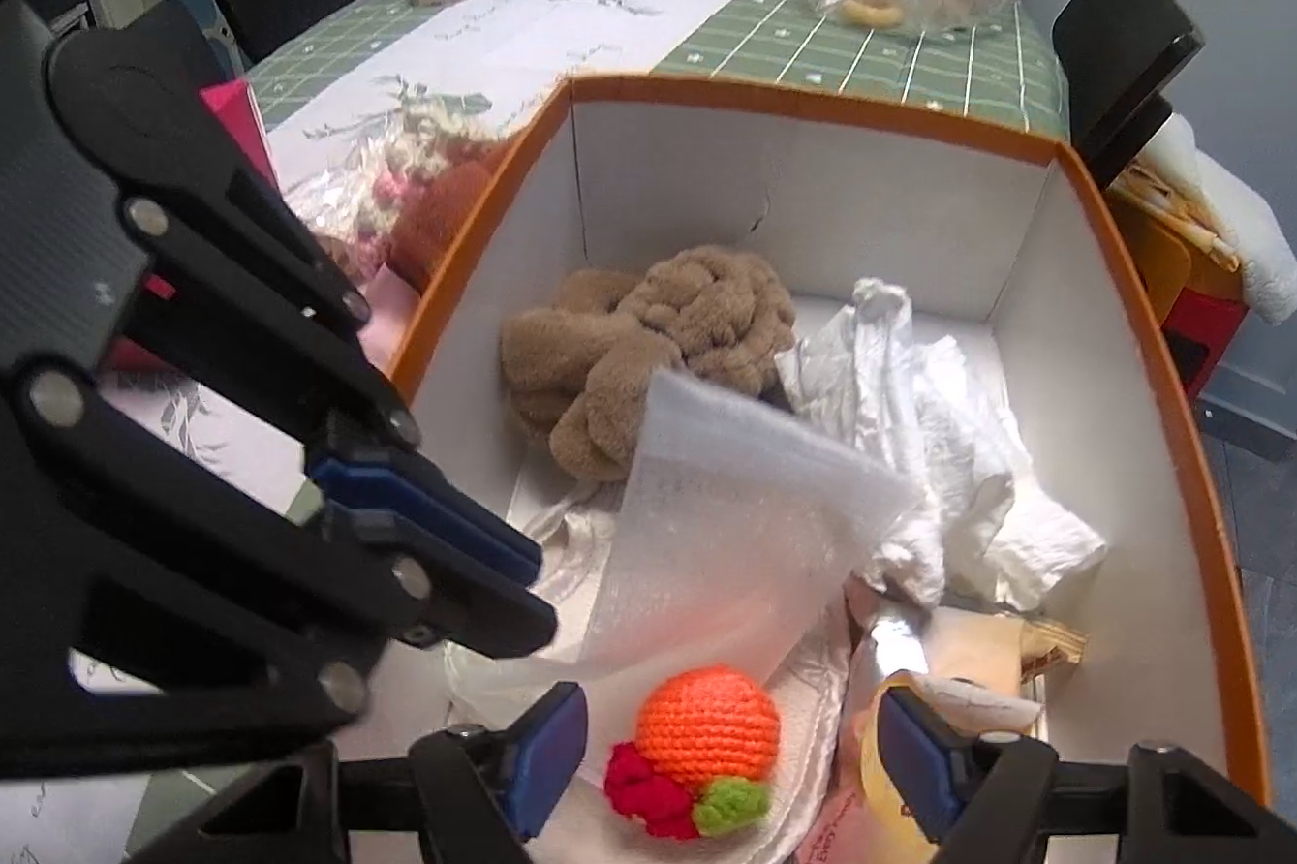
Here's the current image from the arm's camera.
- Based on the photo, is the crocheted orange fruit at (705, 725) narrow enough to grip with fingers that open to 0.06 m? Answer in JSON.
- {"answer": true}
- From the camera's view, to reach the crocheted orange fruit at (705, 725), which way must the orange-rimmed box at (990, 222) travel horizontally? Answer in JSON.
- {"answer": "left"}
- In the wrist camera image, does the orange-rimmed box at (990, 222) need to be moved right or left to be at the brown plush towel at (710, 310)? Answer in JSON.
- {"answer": "left"}
